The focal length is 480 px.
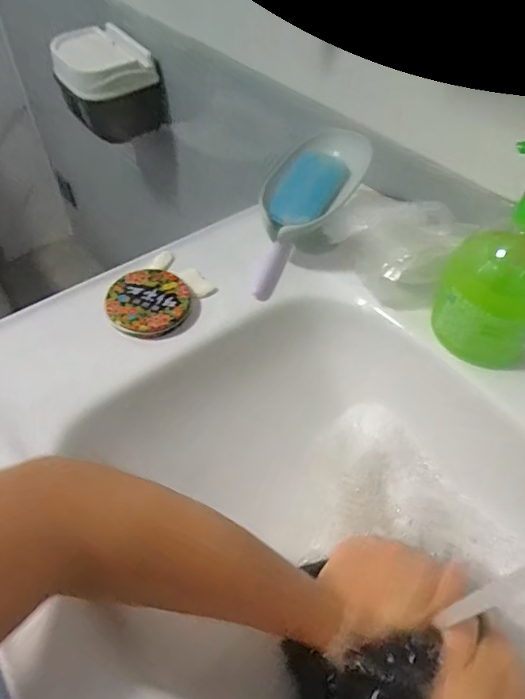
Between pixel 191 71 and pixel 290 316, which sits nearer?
pixel 290 316

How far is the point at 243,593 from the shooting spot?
303 millimetres

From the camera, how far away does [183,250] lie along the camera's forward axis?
18.75 inches

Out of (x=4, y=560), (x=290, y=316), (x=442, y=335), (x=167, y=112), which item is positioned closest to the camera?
(x=4, y=560)

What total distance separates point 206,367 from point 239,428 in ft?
0.223

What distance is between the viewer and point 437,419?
1.494 ft

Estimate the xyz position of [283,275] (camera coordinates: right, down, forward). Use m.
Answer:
(0.020, -0.071, 0.461)

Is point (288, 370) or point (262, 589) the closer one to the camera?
point (262, 589)

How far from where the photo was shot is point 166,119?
809 millimetres

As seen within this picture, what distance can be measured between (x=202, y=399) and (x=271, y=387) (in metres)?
0.070

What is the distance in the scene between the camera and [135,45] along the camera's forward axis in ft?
2.450

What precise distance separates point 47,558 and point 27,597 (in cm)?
1.7

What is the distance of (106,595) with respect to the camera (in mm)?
248

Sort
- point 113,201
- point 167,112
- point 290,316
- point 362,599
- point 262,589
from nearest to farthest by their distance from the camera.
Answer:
1. point 262,589
2. point 362,599
3. point 290,316
4. point 167,112
5. point 113,201

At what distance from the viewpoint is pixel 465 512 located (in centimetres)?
43.1

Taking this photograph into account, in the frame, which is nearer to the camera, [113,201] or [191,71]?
[191,71]

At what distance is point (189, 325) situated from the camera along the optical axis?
42.2 cm

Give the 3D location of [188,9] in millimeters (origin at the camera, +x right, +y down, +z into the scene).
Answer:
(-119, -545, 775)

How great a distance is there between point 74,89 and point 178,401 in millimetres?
578

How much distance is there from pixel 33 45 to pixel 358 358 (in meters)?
1.353

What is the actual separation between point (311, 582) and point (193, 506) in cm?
10.5

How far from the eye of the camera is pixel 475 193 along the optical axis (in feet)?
1.511

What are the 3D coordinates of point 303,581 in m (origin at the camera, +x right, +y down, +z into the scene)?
(0.027, 0.155, 0.324)
